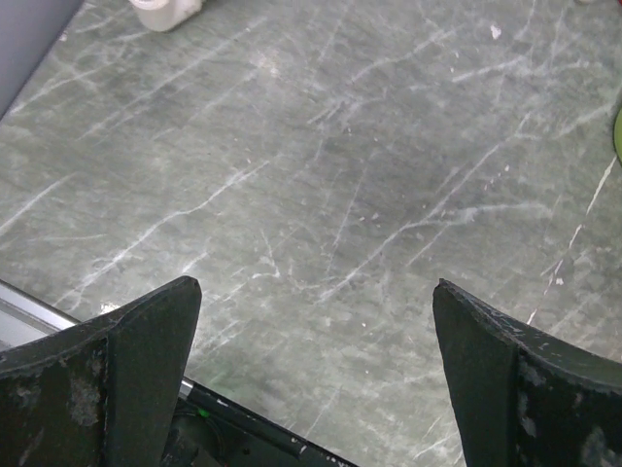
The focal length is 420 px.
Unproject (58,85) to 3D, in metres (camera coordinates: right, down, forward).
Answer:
(-0.213, -0.125, 0.364)

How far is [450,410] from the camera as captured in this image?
402mm

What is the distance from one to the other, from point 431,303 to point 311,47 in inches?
10.46

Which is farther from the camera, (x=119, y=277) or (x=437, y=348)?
(x=437, y=348)

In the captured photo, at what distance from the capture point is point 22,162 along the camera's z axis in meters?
0.361

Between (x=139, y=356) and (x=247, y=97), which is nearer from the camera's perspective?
(x=139, y=356)

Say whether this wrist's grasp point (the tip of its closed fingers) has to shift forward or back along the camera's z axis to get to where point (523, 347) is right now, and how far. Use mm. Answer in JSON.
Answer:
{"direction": "back", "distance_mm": 67}

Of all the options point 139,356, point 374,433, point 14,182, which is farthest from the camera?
point 374,433

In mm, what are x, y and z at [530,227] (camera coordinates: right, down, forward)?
(222, -6, 412)

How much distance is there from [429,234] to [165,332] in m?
0.320

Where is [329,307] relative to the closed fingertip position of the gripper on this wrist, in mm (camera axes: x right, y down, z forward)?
(16, 50, 240)

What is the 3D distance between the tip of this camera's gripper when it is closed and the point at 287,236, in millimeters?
237

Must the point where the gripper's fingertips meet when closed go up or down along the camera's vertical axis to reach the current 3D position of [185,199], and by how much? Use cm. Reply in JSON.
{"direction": "up", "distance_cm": 4.8}

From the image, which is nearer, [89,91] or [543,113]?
[89,91]

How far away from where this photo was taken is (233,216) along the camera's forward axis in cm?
37.9

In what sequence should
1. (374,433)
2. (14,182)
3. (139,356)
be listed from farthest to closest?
(374,433), (14,182), (139,356)

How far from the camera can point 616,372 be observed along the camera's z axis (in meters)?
0.067

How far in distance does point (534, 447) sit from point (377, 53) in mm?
385

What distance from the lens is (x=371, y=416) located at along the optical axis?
0.393m

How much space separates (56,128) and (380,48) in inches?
11.64

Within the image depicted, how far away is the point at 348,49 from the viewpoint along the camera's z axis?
0.391 meters

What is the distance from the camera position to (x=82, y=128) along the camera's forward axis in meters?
0.366

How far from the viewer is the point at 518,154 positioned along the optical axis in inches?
16.16

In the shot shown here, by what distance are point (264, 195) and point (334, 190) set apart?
6.4cm

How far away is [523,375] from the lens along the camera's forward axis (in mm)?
76

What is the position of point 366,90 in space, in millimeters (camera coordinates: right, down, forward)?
(53, -134, 393)

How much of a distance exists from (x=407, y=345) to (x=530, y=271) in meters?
0.147
